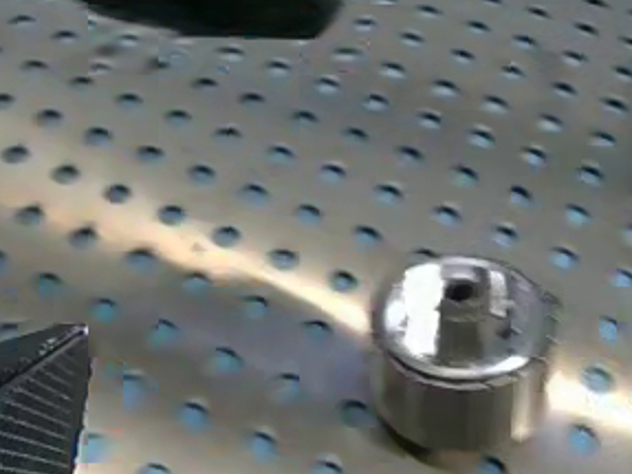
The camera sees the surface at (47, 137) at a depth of 23.2 cm.
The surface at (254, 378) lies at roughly 19.2 cm from the camera.
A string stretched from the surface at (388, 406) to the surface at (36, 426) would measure 10.8 cm.
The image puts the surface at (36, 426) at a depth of 8.3 cm.
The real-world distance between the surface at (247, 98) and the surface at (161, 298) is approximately 7.2 cm.
